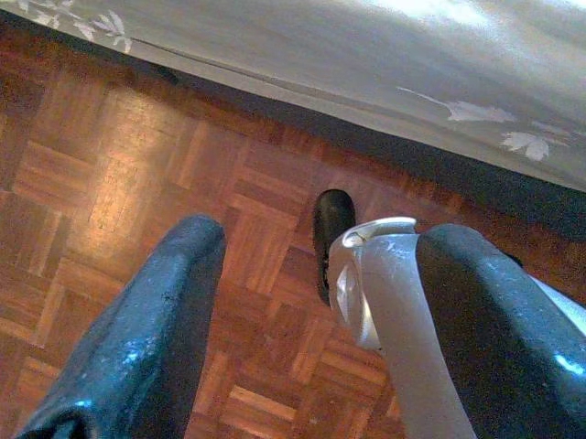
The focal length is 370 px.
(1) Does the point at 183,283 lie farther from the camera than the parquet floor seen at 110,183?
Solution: No.
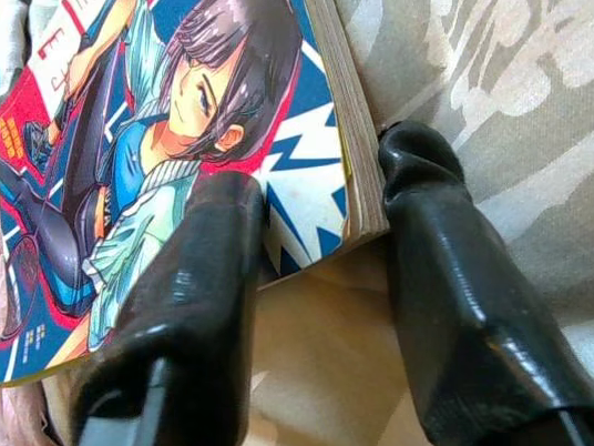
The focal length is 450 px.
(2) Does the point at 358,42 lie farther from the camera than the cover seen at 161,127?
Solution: No.
